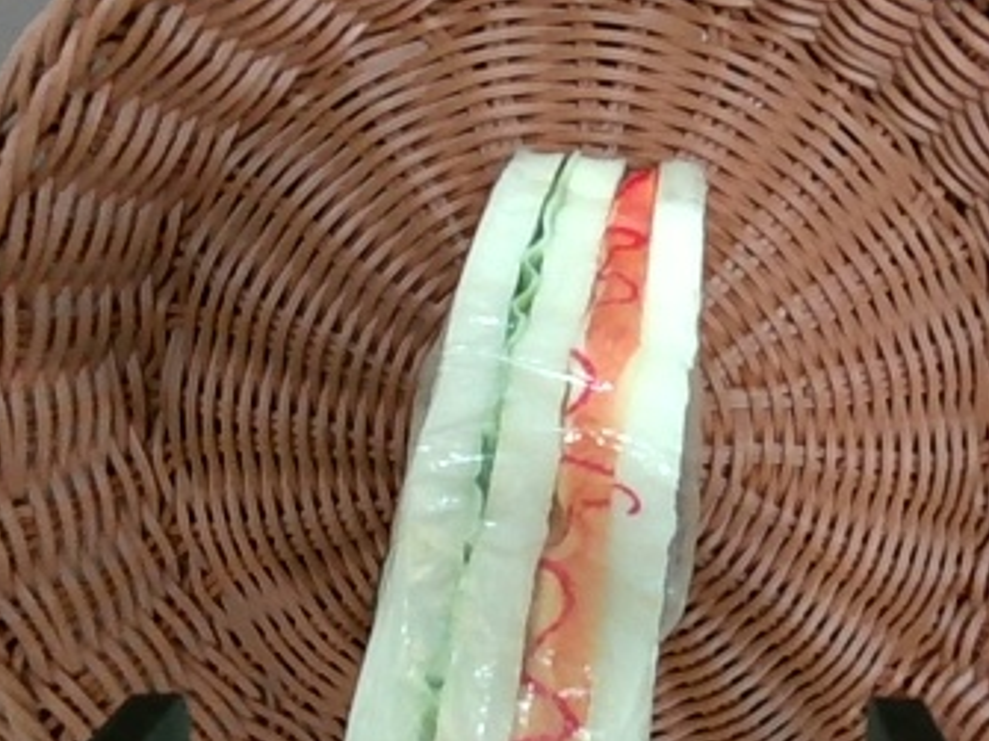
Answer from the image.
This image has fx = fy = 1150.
- In the wrist camera image, does the gripper need to move up or down to point straight at the sandwich seen at <541, 526>?
= up
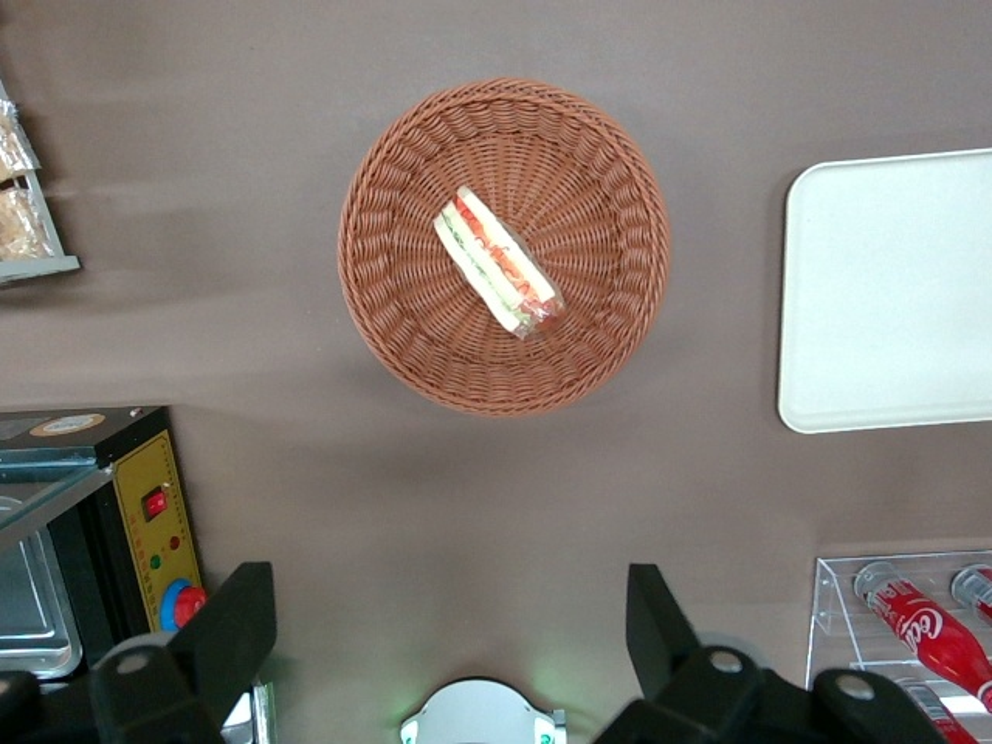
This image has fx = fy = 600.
- In the wrist camera image, does the gripper need to move up or down to point straight at the sandwich seen at <496, 262>?
= up
